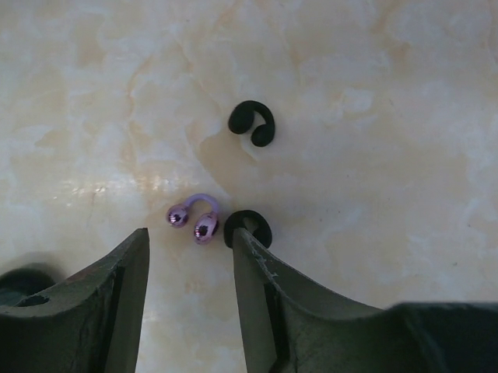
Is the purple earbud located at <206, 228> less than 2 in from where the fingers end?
yes
